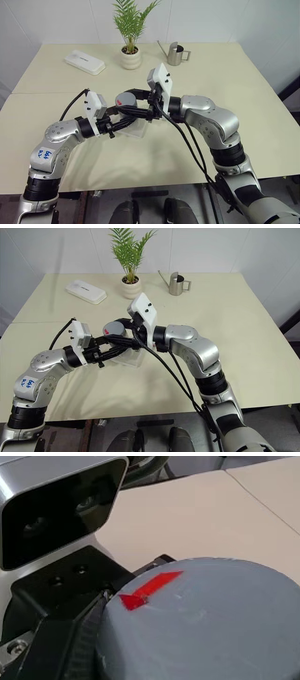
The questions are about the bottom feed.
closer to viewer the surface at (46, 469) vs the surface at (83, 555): the surface at (46, 469)
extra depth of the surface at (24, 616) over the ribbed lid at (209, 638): 3 inches
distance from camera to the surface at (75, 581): 6 inches
